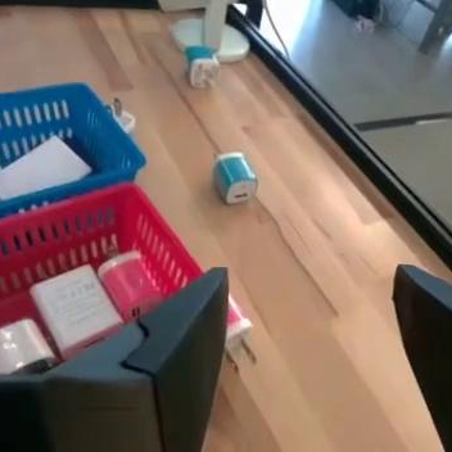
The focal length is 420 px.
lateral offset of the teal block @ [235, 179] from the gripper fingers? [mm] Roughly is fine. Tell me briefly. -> Looks like 48 millimetres to the left.
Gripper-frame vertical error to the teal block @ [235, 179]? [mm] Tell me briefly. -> Go 38 millimetres down.
